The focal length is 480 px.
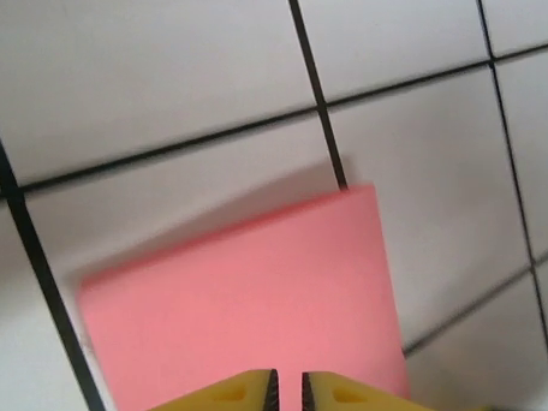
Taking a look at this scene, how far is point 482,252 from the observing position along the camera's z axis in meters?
0.209

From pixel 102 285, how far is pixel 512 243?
183 mm

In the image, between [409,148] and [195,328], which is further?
[409,148]

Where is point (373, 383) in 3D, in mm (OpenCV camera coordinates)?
(37, 67, 175)

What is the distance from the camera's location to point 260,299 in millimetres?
153

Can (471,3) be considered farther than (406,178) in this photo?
Yes

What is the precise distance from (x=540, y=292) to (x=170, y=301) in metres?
0.188

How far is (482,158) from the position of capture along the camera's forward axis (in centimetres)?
21.0

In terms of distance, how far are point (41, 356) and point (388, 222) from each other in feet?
0.407

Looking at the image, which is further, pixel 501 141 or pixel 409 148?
pixel 501 141

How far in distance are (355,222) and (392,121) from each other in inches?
1.68

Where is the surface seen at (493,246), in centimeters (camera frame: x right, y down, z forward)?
(10.0, 1.9, 21.3)

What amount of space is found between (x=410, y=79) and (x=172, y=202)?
4.27 inches

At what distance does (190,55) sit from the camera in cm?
14.3

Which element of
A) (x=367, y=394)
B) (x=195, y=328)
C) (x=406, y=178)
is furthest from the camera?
(x=406, y=178)

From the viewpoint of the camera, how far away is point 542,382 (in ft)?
0.760

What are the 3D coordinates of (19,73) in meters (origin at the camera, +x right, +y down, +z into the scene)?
(-0.064, -0.033, 0.120)

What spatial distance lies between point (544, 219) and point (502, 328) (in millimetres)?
61

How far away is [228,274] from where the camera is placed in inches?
5.81

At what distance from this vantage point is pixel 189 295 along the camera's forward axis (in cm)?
14.1

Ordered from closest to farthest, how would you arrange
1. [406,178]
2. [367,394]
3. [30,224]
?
[367,394]
[30,224]
[406,178]

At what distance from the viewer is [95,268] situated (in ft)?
0.421

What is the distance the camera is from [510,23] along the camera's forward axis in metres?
0.221
